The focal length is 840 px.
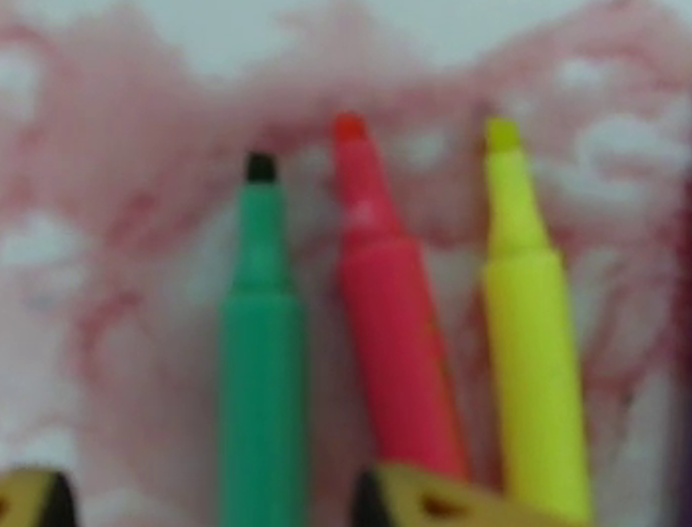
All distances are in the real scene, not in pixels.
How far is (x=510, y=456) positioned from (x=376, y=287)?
0.129ft

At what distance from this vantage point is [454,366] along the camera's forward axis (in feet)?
0.505

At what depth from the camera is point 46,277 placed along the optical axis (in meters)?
0.150

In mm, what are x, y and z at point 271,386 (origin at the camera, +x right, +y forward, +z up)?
(-12, 140, -21)

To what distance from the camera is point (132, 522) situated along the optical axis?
145 millimetres

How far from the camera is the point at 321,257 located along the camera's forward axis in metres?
0.154

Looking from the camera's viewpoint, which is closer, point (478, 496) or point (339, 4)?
point (478, 496)

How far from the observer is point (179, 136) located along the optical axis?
0.155 metres

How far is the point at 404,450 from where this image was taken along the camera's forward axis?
14.1cm

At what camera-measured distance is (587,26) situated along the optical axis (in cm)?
16.5

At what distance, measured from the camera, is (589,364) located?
156 mm

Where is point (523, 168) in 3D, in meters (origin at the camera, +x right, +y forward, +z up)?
(0.033, 0.150, 0.017)

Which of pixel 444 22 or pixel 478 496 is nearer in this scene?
pixel 478 496

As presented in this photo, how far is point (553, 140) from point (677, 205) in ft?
0.101

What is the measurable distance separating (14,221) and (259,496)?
0.229 ft

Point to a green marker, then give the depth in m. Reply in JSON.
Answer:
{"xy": [261, 466], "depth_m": 0.138}
